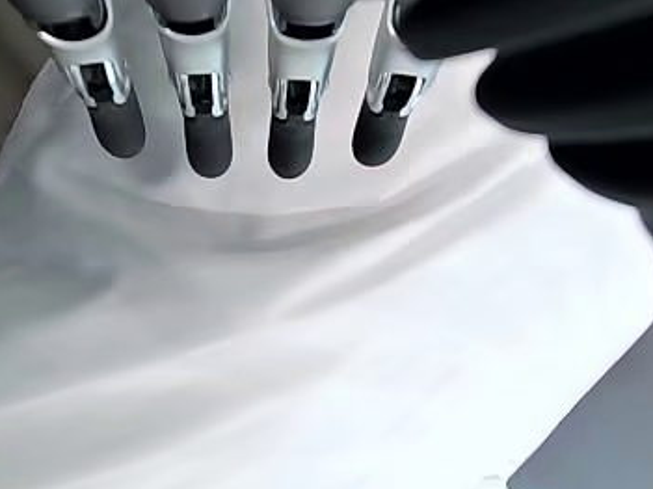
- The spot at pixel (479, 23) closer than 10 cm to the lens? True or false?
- true
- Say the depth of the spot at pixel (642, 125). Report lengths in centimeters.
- approximately 6.7 cm
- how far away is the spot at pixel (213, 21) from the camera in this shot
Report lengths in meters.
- approximately 0.108 m
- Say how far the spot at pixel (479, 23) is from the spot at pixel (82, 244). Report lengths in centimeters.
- approximately 17.5 cm
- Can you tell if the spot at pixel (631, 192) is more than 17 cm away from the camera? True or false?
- false
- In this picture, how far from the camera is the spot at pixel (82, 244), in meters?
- approximately 0.205 m
